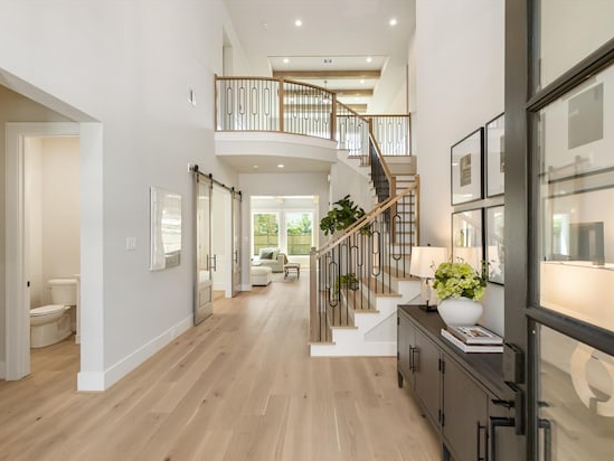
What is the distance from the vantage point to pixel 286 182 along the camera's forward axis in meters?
8.40

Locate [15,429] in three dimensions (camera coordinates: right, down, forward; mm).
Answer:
(-2035, 1387, 2419)

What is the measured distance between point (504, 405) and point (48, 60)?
331cm

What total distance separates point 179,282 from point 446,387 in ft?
12.2

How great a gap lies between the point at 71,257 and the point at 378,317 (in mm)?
4258

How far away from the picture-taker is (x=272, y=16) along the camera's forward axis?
24.0 feet

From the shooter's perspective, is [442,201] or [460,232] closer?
[460,232]

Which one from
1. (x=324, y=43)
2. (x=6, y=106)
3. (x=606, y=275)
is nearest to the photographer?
(x=606, y=275)

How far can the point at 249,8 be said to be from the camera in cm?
706

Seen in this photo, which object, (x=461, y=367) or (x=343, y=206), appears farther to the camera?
(x=343, y=206)

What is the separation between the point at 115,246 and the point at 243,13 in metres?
6.18

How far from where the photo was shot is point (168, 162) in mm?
4340

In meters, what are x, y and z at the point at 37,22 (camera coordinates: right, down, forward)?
(-1.82, -1.40, 2.37)

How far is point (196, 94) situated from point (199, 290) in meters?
3.02

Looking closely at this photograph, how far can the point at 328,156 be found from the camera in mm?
6901

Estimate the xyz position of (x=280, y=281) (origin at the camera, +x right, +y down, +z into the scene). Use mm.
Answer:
(-790, 1515, 10201)

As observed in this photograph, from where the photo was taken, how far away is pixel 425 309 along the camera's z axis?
2.99 metres

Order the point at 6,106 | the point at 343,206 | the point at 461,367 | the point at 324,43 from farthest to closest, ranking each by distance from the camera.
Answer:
1. the point at 324,43
2. the point at 343,206
3. the point at 6,106
4. the point at 461,367

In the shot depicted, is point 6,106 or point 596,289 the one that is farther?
point 6,106

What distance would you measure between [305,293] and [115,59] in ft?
19.5

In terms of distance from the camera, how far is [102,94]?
9.99 feet

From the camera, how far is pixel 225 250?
297 inches

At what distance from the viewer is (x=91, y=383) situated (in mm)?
2984
